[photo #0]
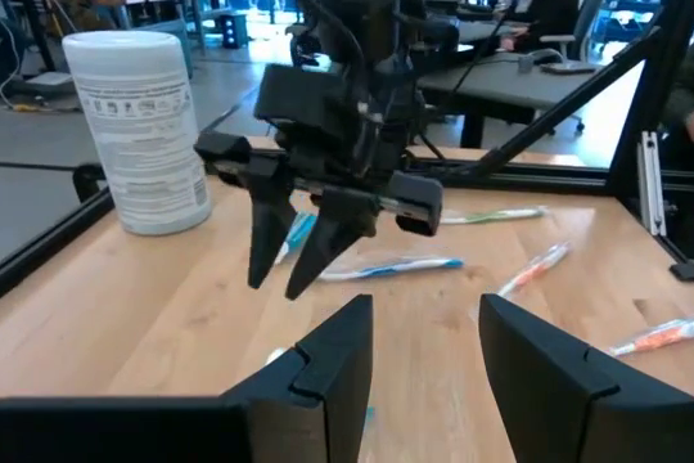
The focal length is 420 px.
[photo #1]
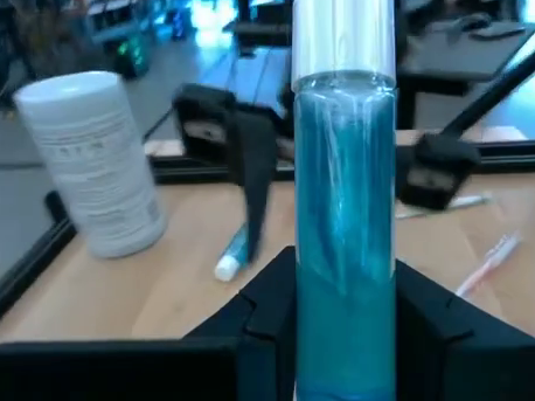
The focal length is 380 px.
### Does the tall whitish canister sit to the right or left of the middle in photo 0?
Left

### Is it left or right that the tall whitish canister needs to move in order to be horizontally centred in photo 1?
Right

